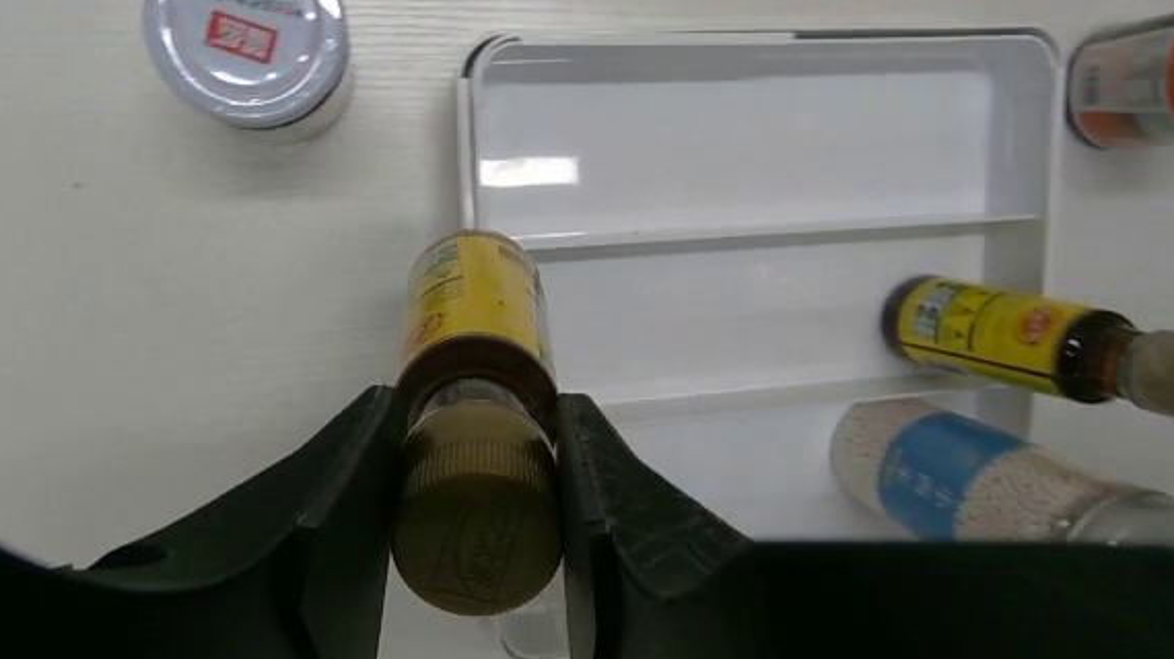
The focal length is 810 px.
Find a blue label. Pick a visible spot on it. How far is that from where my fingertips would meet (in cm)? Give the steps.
Where the fingertips would meet: pixel (478, 409), depth: about 14.9 cm
Blue label: pixel (938, 454), depth: about 34.1 cm
Ahead = object depth - fingertip depth = 34.1 - 14.9 = 19.2 cm
Right of the fingertips: about 18.8 cm
Down from the fingertips: about 4.1 cm
Distance = sqrt(ahead^2 + right^2 + down^2) = sqrt(19.2^2 + 18.8^2 + 4.1^2) = 27.2 cm
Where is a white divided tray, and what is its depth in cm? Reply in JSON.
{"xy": [721, 198], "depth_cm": 37.7}
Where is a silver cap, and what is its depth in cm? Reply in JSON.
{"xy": [246, 33], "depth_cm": 25.0}
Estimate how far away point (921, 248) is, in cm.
40.0
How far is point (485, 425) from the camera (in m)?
0.143
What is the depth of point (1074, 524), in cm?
27.4
